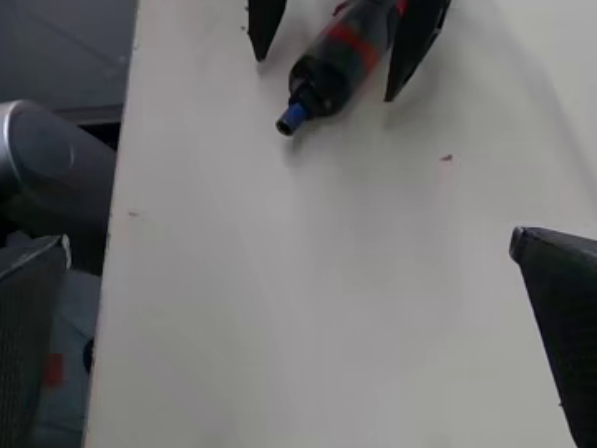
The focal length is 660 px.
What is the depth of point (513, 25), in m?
0.360
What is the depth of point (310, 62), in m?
0.303
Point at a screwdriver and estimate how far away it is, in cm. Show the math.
Location: (340, 60)
Endpoints: (329, 24), (377, 62)
Span in pixels = sqrt((377 - 329)^2 + (62 - 24)^2) = 61 px
Actual span: about 3.0 cm
Distance = focal length * actual span / span in pixels = 660 * 3.0 / 61 = 32.5 cm
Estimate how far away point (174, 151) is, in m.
0.315
